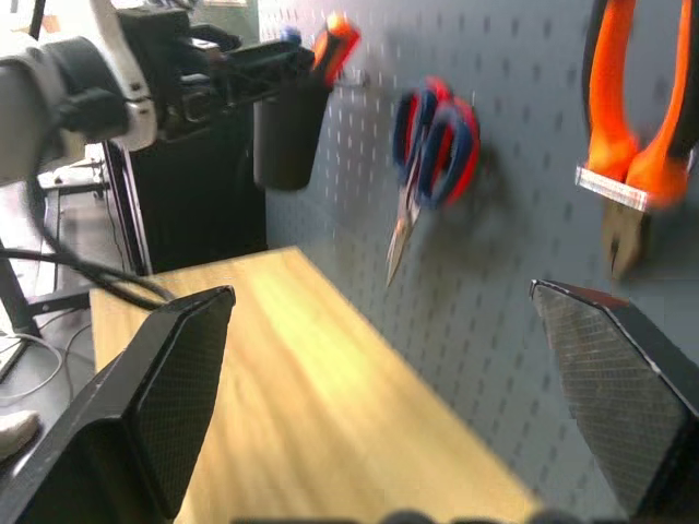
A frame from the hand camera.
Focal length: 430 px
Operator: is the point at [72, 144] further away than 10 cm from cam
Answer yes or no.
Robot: yes
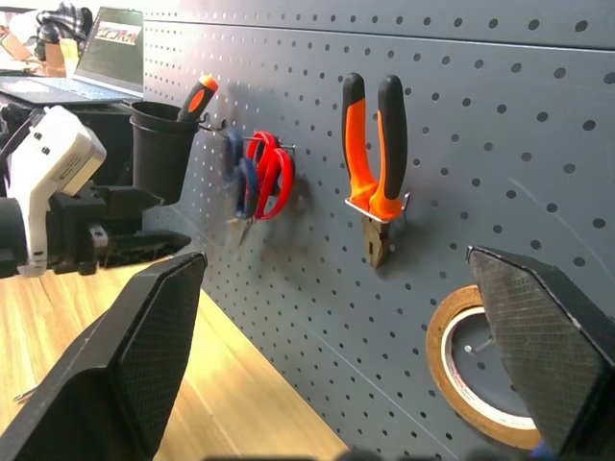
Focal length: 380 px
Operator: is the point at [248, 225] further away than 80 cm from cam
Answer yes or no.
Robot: no
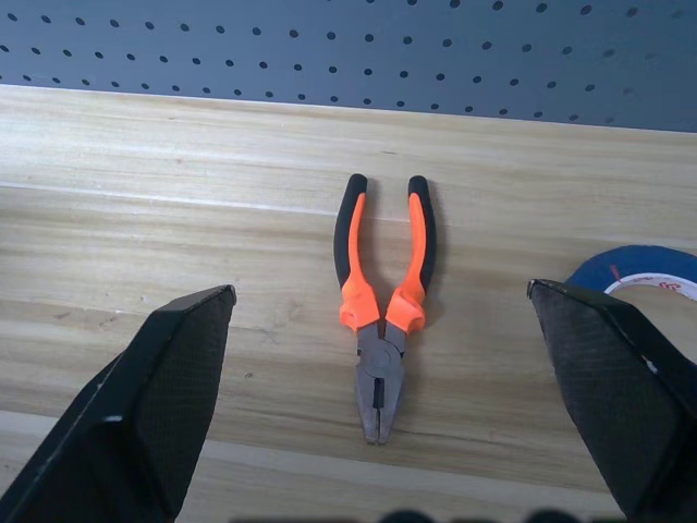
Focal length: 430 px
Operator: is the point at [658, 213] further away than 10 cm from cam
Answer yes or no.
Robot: yes
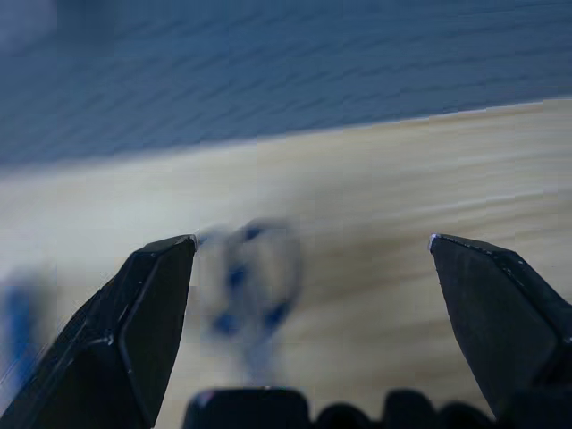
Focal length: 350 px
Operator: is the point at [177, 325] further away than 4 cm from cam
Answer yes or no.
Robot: yes
